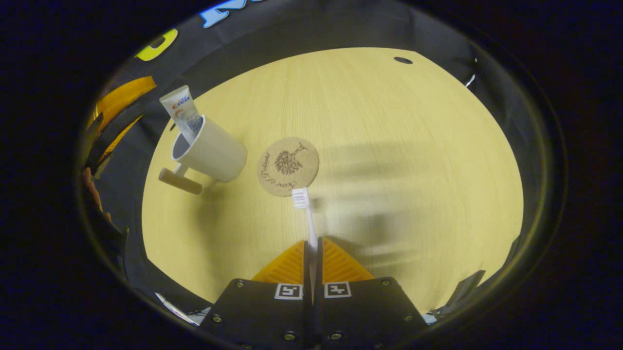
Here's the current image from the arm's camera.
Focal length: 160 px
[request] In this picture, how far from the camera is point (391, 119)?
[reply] Seen from the camera, point (391, 119) lies at a depth of 19.6 centimetres.
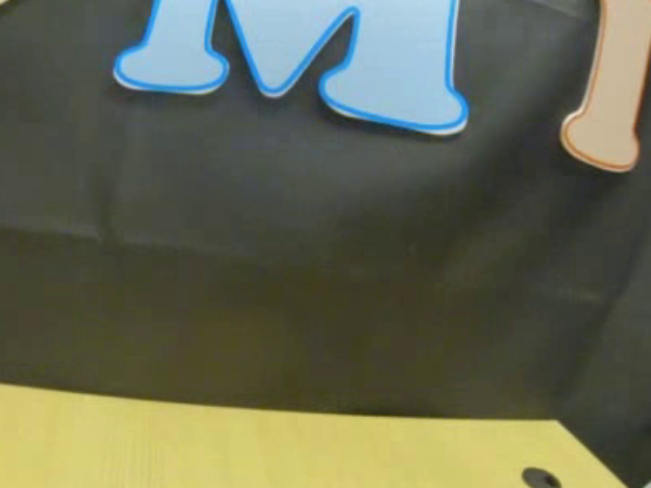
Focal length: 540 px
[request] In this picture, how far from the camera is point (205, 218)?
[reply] Seen from the camera, point (205, 218) lies at a depth of 56.6 centimetres.
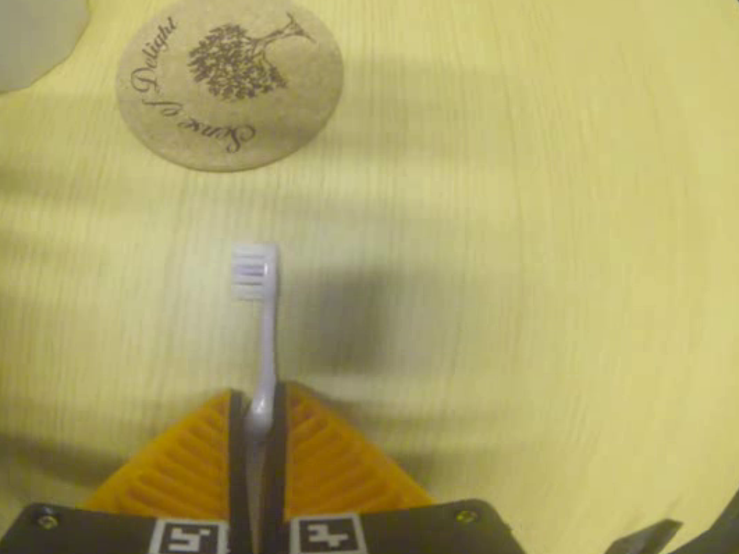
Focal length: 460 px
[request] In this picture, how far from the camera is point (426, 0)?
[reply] Seen from the camera, point (426, 0) lies at a depth of 18.3 centimetres.
